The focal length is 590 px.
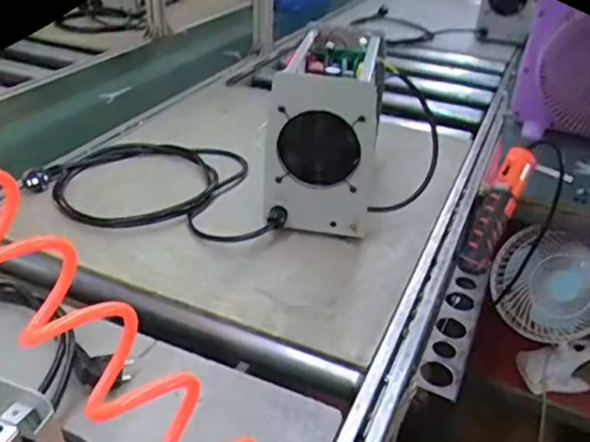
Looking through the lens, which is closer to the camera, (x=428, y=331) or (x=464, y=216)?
(x=428, y=331)

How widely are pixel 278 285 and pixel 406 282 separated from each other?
0.590 feet

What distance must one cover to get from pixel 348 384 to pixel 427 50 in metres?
1.47

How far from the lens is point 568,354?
3.701ft

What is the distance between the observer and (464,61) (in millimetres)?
1759

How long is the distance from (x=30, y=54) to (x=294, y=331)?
4.142 feet

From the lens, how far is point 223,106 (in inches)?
54.53

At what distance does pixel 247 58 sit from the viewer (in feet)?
5.41

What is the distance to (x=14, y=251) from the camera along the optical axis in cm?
36.4

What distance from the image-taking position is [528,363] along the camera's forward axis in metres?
1.16

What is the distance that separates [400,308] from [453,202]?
0.32 m

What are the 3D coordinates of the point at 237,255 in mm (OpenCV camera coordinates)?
(-80, 48, 820)

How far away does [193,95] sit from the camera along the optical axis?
1380mm

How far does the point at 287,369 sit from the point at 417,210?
363 mm

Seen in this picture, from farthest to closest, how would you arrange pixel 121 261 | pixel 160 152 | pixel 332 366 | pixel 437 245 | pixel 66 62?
pixel 66 62 → pixel 160 152 → pixel 437 245 → pixel 121 261 → pixel 332 366

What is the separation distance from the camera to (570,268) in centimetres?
105.5

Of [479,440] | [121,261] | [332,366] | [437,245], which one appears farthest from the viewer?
[479,440]

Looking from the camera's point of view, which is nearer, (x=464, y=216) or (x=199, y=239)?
(x=199, y=239)

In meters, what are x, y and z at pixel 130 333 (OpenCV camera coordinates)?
(-0.105, 0.072, 0.376)

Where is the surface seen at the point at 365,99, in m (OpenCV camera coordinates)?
(0.091, -0.156, 0.757)

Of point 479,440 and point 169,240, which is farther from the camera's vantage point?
point 479,440

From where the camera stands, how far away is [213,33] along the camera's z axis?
6.082 feet

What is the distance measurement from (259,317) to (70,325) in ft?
1.26
